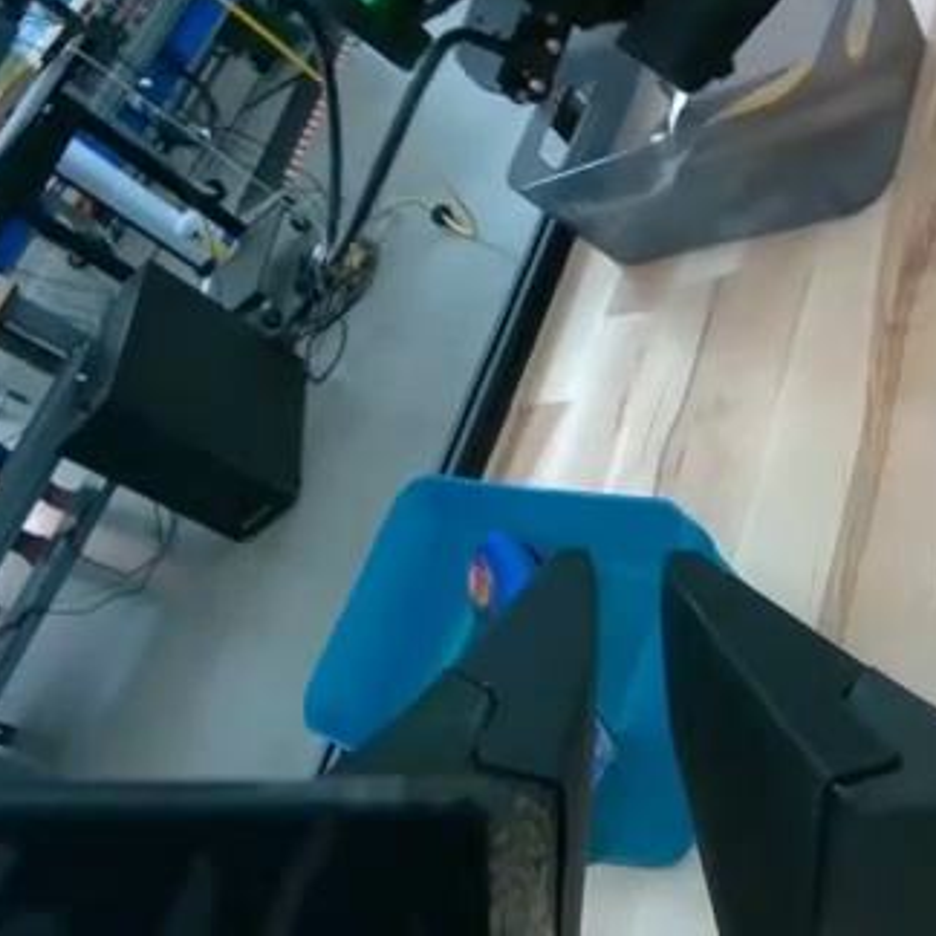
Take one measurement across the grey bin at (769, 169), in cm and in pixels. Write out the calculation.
Actual size ≈ 20.4 cm
Edges: (551, 215), (914, 17)
Size in the image = √((914 - 551)² + (215 - 17)²) = 413 px
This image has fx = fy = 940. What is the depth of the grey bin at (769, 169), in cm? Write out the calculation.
Distance = focal length × actual size / size in the image = 940 × 20.4 / 413 = 46.4 cm
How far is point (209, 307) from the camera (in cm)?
269.0
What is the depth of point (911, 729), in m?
0.065
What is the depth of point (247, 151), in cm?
412.6
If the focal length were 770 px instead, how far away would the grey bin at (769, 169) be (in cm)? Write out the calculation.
Distance = focal length × actual size / size in the image = 770 × 20.4 / 413 = 38.0 cm
